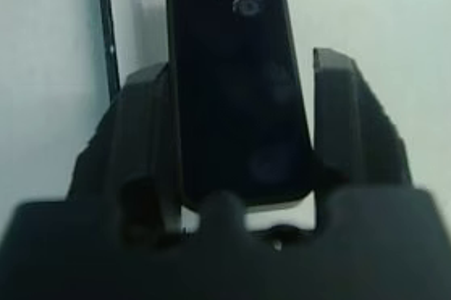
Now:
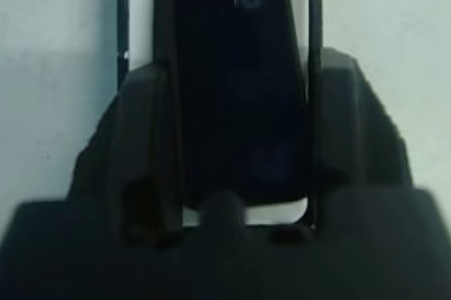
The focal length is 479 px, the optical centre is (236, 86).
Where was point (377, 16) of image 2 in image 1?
[319, 9]
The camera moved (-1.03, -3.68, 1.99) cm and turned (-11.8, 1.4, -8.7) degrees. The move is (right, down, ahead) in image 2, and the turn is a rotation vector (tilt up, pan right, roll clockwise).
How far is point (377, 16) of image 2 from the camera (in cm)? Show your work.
In image 1: (319, 9)
Lens distortion: small
With the camera's turn undone = (319, 9) rotated by (11.8, -1.4, 8.7) degrees = (330, -83)
Parallax in y = -83 - 16 = -99 px
Pixels from centre = -83 - 86 = -169 px
Depth = (focal length * move down - pixels from centre * move ahead) / parallax = (479 * (-3.68) - (-169) * 1.99) / (-99) = (-1762.72 - (-336.31)) / (-99) = -1426.41 / (-99) = 14.4 cm
